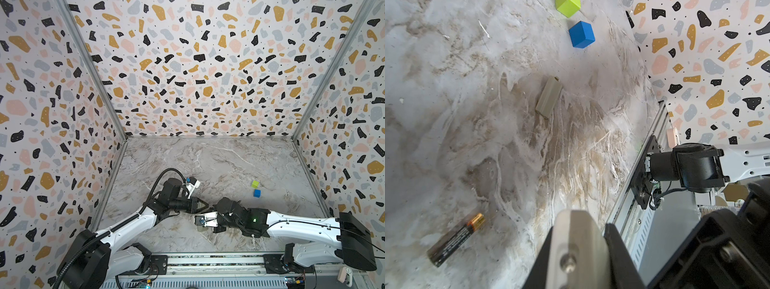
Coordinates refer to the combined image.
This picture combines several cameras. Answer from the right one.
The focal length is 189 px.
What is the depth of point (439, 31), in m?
0.178
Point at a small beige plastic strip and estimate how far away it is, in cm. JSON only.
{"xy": [548, 96], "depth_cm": 26.1}
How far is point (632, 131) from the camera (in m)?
0.448
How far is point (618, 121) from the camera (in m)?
0.406
